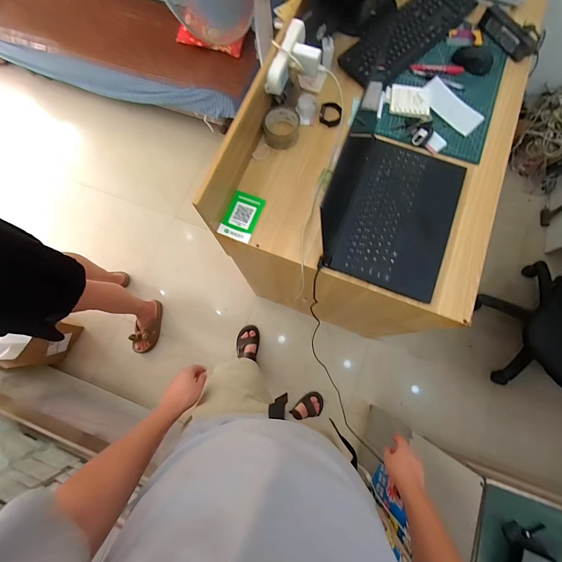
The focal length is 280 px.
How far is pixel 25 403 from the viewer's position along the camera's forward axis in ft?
3.615

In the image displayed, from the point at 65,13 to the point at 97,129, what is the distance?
649mm

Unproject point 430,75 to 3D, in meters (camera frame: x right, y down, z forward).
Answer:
(0.391, -0.537, 0.721)

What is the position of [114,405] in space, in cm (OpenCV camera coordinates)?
(-78.9, 58.9, 130.2)

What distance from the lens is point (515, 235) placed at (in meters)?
1.456

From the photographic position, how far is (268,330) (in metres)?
1.410

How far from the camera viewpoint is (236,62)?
50.36 inches

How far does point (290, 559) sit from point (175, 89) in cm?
168.8

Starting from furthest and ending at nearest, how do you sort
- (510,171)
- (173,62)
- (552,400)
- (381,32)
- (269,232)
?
(510,171)
(173,62)
(552,400)
(381,32)
(269,232)

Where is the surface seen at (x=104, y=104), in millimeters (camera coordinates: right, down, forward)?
(-1052, -1050, 1637)

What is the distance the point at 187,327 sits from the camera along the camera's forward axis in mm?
1452

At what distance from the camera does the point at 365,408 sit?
49.05 inches

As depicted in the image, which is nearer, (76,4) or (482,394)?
(482,394)

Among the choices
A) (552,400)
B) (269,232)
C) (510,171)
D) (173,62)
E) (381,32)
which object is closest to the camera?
(269,232)

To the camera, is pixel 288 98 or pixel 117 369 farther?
pixel 117 369

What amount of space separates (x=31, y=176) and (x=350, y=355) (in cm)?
174.4

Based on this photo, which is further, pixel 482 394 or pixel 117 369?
pixel 117 369

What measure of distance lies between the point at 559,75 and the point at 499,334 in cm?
125.0

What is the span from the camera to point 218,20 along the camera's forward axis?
47.62 inches

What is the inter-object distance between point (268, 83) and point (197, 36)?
99.8 cm

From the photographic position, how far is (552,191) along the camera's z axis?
4.679 ft

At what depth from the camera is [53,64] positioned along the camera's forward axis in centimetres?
151.2

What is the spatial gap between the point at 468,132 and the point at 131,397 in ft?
5.645
